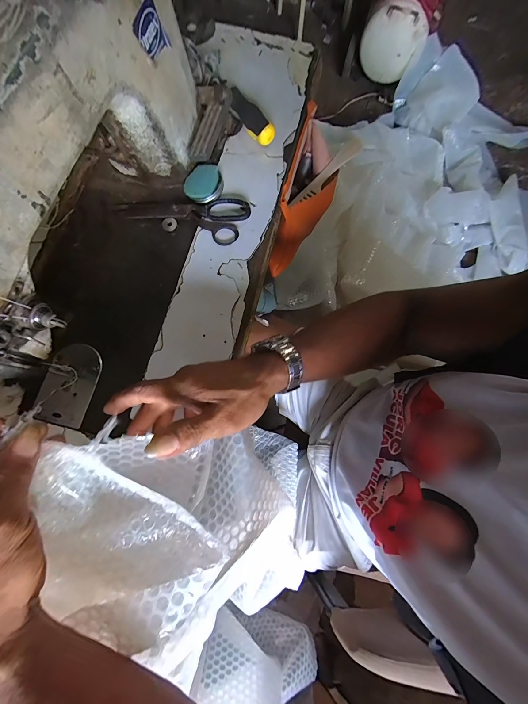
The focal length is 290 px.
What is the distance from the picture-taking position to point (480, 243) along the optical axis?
1155 millimetres

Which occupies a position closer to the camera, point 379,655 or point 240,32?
point 379,655

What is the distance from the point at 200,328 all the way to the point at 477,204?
4.322 feet

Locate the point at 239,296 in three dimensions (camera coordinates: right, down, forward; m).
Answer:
(-0.032, -0.074, 0.375)

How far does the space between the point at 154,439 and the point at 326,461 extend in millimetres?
349

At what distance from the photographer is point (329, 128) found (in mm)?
1139

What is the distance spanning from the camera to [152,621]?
0.21 meters

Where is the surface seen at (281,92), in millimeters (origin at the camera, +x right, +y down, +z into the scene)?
(28, -418, 460)

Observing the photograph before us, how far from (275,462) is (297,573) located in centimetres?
17.8

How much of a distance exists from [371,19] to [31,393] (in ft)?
7.34

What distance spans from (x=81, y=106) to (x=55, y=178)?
0.06 metres

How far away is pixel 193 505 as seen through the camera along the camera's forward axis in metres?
0.30

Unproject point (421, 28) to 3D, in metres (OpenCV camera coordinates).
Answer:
(0.720, -1.479, 1.307)

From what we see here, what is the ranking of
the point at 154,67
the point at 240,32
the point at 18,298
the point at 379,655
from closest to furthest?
1. the point at 18,298
2. the point at 154,67
3. the point at 379,655
4. the point at 240,32

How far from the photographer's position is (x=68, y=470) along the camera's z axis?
0.781 ft

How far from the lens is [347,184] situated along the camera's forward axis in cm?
80.9

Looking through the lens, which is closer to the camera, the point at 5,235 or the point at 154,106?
the point at 5,235

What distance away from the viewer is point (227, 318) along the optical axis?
36.9 centimetres

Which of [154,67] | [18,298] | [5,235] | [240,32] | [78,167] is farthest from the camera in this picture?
[240,32]

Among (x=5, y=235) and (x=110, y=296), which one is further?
(x=110, y=296)

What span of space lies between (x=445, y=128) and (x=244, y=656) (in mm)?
1806

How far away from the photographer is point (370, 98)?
133.0 cm

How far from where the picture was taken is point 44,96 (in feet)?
0.66
